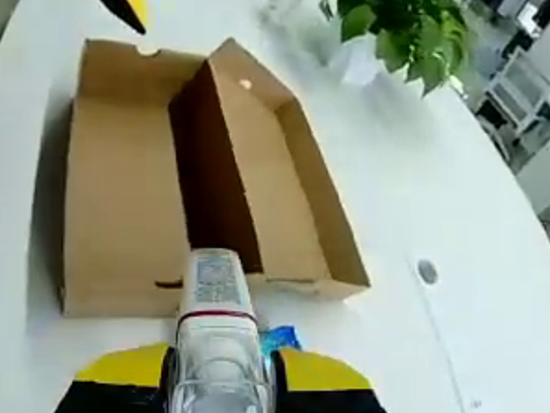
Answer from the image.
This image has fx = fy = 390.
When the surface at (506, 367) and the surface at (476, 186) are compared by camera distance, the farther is the surface at (476, 186).
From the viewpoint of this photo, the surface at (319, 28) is 911 mm away.
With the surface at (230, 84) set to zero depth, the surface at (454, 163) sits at 337 mm.
